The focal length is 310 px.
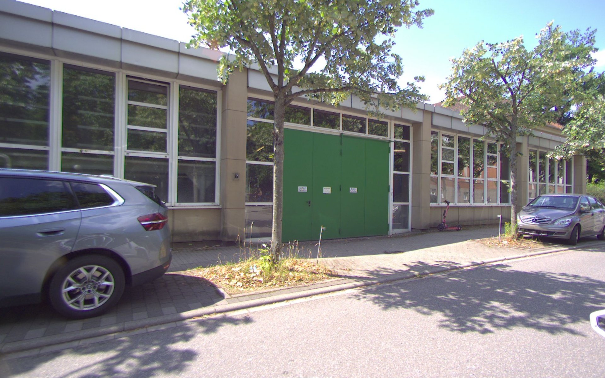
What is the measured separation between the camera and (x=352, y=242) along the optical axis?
9.56 m

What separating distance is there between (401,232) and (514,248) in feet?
12.1

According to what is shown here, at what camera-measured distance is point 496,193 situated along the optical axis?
619 inches

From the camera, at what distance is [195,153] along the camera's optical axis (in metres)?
8.39

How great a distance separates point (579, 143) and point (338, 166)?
11.4m

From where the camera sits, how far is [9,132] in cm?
653

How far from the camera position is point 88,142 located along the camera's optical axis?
7.23m

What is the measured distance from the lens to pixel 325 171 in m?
10.3

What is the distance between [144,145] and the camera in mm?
8002

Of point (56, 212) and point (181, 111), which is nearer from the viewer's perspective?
point (56, 212)

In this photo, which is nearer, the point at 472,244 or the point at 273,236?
the point at 273,236

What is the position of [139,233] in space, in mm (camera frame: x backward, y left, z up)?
(-3926, 2089, -518)

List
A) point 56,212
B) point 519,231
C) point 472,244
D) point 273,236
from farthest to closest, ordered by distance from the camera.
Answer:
1. point 519,231
2. point 472,244
3. point 273,236
4. point 56,212

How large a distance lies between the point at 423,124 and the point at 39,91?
1174 cm

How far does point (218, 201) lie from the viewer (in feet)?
27.2

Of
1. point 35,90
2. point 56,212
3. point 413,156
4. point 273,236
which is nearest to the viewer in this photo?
point 56,212

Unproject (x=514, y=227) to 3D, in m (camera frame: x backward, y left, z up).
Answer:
(-9.96, -6.72, -1.13)

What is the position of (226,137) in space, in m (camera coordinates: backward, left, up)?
(-8.08, 2.04, 1.36)

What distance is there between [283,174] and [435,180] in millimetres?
7247

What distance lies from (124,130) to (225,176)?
2.61 meters

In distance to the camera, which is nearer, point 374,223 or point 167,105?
point 167,105

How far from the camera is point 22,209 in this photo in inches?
133

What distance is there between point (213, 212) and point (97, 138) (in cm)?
318
